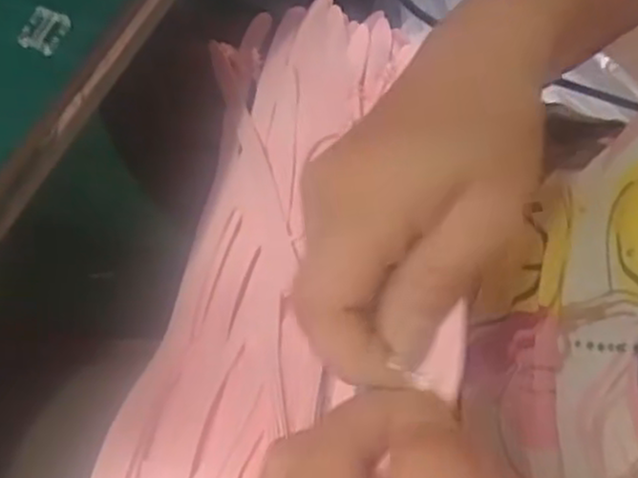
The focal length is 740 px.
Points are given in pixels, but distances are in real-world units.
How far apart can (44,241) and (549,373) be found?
0.412 meters

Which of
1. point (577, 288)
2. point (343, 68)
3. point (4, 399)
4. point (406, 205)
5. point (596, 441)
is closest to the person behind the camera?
point (406, 205)

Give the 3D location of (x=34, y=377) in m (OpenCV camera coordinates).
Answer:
(-0.158, 0.077, 0.404)

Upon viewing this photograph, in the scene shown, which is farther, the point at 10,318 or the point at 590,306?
the point at 10,318

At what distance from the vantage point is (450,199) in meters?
0.217

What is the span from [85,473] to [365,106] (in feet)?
0.868

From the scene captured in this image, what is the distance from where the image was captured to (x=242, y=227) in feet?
1.482

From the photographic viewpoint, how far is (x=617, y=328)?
250 mm

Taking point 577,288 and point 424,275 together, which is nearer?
point 424,275

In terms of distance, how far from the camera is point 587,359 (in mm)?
260

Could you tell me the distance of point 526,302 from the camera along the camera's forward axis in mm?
296

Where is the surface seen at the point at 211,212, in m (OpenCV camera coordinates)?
(-0.067, -0.017, 0.454)

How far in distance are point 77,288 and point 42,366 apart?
0.181 meters

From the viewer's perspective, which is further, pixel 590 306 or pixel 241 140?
pixel 241 140

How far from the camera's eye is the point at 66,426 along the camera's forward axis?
0.406 m

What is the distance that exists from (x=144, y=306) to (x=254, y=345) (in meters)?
0.210

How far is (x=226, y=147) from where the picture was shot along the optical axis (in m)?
0.459

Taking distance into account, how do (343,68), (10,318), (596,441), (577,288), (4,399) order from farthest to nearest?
(10,318) > (343,68) > (4,399) > (577,288) > (596,441)

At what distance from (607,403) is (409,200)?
97mm

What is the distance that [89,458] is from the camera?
16.06 inches

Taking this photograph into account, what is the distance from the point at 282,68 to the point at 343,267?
0.269 metres

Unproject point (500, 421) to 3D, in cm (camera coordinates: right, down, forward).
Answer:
(6.8, 6.9, 29.1)

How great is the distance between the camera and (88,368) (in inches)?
16.25
